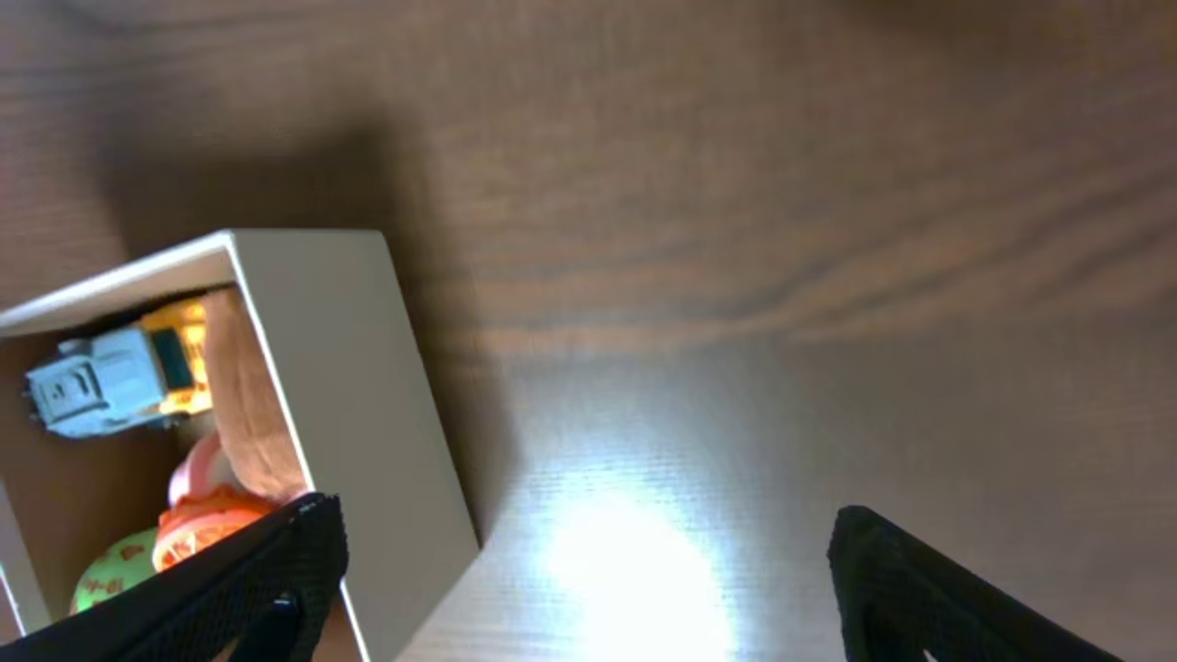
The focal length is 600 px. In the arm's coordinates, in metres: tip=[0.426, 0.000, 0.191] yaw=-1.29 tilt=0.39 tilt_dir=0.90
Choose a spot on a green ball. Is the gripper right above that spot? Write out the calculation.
Green ball: at (120, 569)
Going straight down, the gripper lands at: (682, 355)
Error right in the image ≈ -0.256 m
Error up in the image ≈ -0.102 m
Image right, in the arm's axes = (cos(yaw), sin(yaw)) = (cos(-1.29), sin(-1.29)) = (0.277, -0.961)
Image up, in the arm's axes = (-sin(yaw), cos(yaw)) = (0.961, 0.277)
Move = error right × image right + error up × image up = -0.256 × (0.277, -0.961) + (-0.102) × (0.961, 0.277) = (-0.169, 0.218) m
Target = tip + move = (0.426, 0.000) + (-0.169, 0.218) = (0.257, 0.218) m
Length of the move = √((-0.169)² + 0.218²) = 0.276 m
Lined up (within 0.02 m)? 0.276 ≥ 0.02, so no
